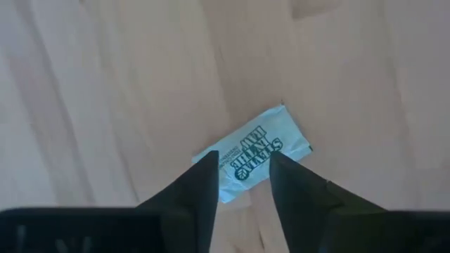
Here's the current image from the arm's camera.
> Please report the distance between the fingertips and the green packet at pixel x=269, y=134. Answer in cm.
2.2 cm
